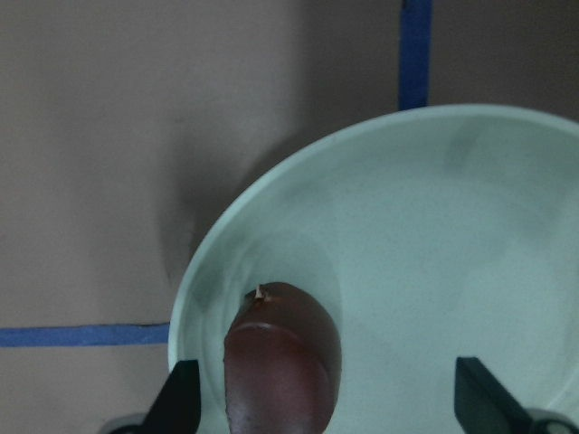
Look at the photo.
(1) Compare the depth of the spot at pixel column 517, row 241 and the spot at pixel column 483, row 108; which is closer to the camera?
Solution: The spot at pixel column 483, row 108.
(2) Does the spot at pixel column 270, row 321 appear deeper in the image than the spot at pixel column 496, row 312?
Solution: No.
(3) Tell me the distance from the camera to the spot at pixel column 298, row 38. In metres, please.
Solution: ~0.141 meters.
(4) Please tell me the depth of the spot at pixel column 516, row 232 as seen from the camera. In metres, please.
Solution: ~0.161 meters.
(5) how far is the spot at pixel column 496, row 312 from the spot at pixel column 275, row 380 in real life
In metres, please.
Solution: ~0.097 meters.
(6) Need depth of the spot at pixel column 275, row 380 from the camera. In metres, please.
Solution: ~0.144 meters.
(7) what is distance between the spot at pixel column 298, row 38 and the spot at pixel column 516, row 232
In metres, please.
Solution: ~0.109 meters.
